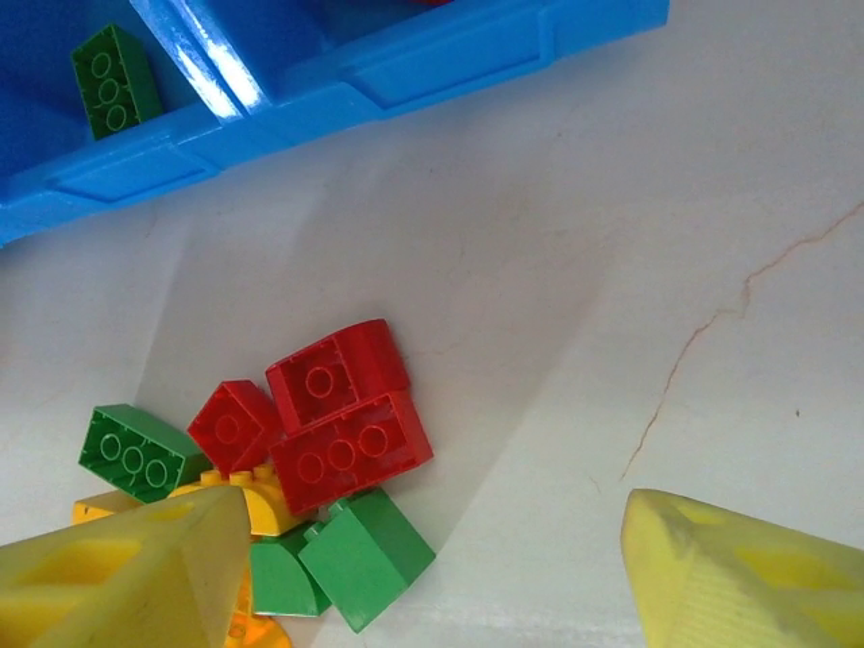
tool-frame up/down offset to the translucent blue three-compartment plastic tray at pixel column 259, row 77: up: 6.6 cm
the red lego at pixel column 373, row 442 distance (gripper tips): 12.6 cm
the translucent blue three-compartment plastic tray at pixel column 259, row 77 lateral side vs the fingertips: left
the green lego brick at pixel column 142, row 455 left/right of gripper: left
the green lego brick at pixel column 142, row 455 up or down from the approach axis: down
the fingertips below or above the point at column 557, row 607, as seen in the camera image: above
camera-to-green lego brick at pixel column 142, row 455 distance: 25.5 cm
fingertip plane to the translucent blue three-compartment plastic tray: 14.2 cm
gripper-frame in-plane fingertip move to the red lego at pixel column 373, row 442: left: 2.5 cm, down: 6.8 cm
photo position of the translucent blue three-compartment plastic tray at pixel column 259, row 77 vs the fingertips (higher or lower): higher
